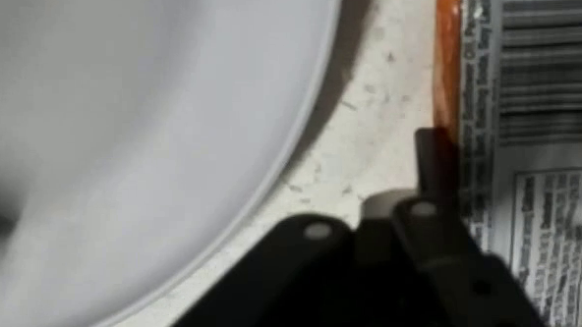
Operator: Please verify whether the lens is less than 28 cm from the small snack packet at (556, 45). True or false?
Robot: true
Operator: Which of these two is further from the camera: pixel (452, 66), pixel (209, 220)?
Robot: Seen from the camera, of pixel (452, 66) and pixel (209, 220) the further one is pixel (209, 220).
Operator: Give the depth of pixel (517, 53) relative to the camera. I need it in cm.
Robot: Seen from the camera, pixel (517, 53) lies at a depth of 13.6 cm.
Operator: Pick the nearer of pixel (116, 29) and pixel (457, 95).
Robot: Depth-wise, of pixel (116, 29) and pixel (457, 95), the nearer is pixel (457, 95).
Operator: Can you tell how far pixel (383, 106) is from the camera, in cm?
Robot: The estimated depth of pixel (383, 106) from the camera is 18.8 cm.
